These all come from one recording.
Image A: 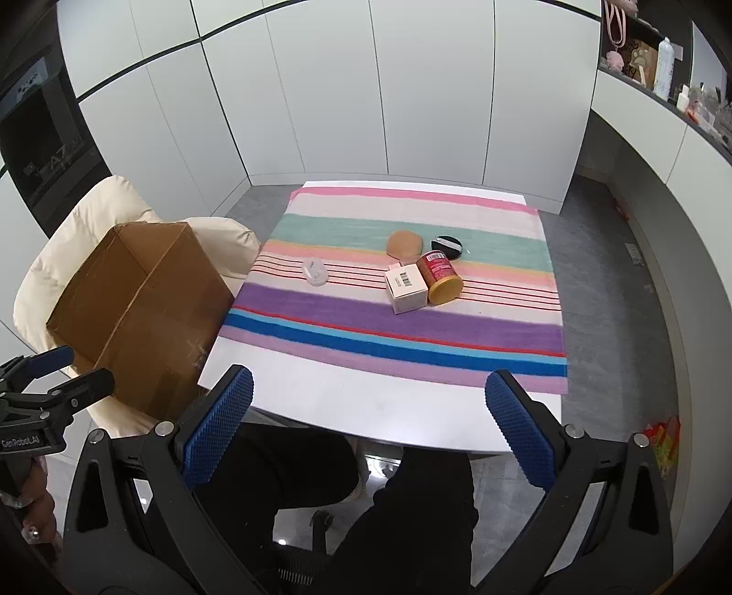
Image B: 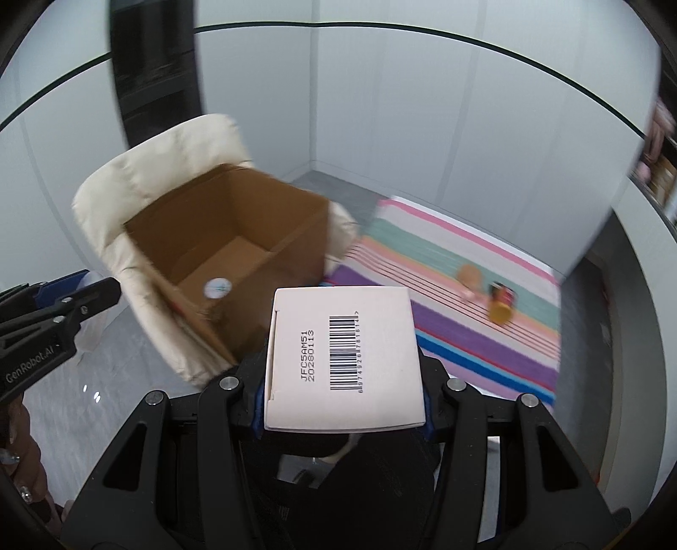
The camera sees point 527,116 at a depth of 791 millimetres.
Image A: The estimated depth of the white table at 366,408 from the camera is 345 millimetres.
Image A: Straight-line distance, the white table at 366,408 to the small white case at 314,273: 240 millimetres.
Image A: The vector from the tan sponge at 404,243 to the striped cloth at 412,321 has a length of 150 millimetres.
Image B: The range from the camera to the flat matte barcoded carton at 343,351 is 81 millimetres.
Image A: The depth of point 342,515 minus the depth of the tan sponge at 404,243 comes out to 91 millimetres.
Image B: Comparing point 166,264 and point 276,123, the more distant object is point 276,123.
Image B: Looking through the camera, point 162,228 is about 449 millimetres away.
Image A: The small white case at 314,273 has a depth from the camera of 474 millimetres.
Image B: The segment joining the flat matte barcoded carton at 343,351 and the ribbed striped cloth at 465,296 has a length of 520 millimetres.
